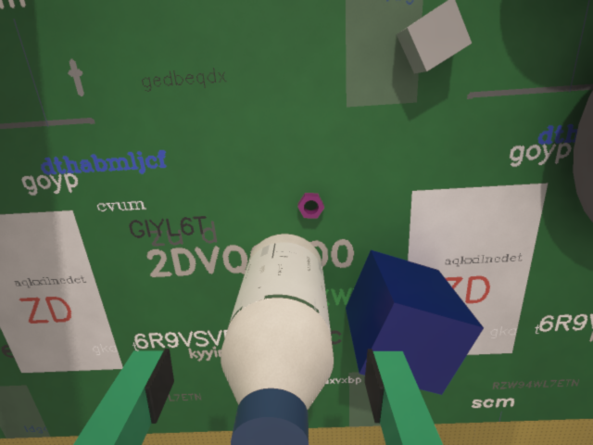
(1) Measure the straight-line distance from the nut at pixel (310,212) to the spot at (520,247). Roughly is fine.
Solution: around 6 inches
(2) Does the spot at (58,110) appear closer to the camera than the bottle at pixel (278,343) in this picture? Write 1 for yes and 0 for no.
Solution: 0
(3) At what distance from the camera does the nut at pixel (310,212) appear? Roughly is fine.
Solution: around 9 inches
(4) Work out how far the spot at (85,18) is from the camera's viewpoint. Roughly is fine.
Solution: around 8 inches
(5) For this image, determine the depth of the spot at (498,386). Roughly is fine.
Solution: around 12 inches
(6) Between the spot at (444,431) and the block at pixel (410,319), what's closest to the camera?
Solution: the block at pixel (410,319)
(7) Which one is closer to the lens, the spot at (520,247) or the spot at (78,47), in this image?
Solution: the spot at (78,47)
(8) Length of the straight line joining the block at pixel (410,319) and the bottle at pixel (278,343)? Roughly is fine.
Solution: around 3 inches
